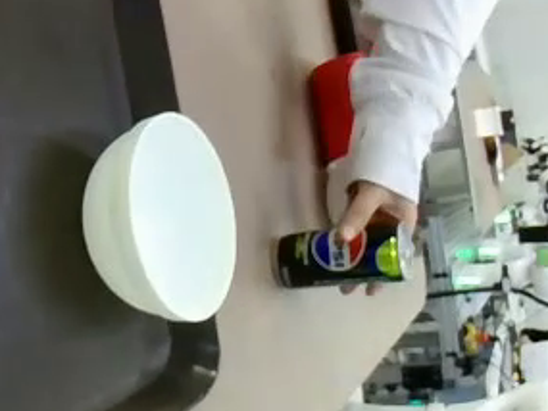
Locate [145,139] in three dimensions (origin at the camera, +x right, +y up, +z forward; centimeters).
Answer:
(-6.3, 3.3, 33.9)

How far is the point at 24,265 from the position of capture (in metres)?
0.32

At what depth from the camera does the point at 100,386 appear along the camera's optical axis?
364mm

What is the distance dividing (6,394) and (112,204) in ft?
0.34

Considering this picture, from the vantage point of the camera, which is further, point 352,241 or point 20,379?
point 352,241

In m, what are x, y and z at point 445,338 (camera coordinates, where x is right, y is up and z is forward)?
(0.666, -0.503, 2.604)

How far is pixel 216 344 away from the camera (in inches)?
17.24

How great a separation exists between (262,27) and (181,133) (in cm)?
32.8

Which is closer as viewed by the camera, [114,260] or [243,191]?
[114,260]

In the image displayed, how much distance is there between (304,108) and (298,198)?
11.5 centimetres

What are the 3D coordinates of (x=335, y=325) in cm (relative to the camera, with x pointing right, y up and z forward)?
(6.8, -12.9, 74.8)

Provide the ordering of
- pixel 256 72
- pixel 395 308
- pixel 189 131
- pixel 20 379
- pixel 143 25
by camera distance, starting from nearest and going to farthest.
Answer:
pixel 20 379, pixel 189 131, pixel 143 25, pixel 256 72, pixel 395 308

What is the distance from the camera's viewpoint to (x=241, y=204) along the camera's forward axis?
1.855ft

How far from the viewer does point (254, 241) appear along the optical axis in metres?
0.58

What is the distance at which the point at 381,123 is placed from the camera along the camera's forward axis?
2.017 ft

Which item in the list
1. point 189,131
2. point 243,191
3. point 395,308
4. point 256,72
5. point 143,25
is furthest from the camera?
point 395,308

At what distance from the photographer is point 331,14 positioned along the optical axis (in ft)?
2.99

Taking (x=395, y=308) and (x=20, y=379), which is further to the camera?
(x=395, y=308)

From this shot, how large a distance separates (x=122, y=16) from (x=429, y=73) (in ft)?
1.03

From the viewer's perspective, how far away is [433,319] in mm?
2694

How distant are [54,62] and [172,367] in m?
0.20

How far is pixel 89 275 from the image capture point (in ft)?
1.21

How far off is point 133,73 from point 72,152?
3.25 inches
